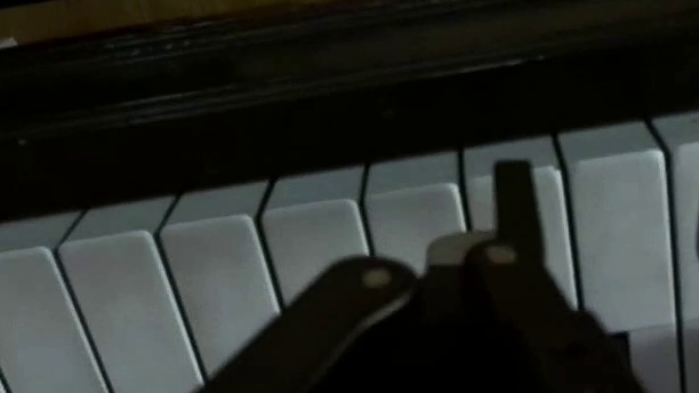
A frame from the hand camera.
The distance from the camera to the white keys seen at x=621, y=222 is 18.8 centimetres.
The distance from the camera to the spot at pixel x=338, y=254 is 19.8 centimetres.
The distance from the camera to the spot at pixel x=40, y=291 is 20.7 centimetres.
